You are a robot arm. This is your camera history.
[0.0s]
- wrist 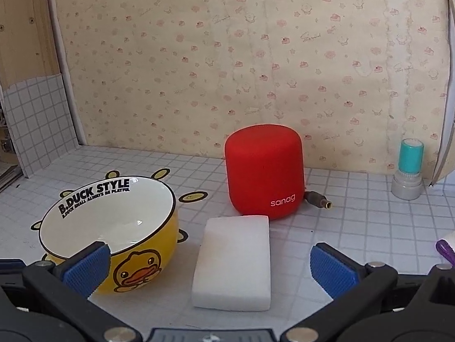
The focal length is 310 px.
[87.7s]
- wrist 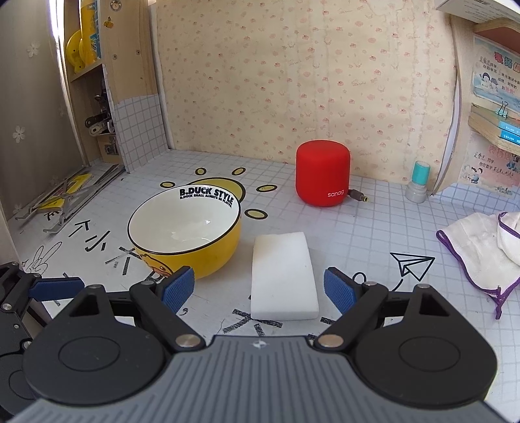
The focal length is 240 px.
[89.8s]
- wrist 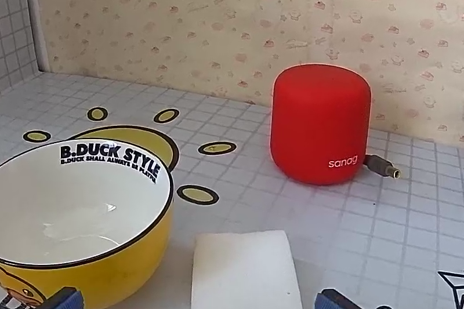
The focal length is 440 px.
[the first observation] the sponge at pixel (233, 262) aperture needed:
5.8cm
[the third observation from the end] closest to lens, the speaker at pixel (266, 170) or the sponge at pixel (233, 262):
the sponge
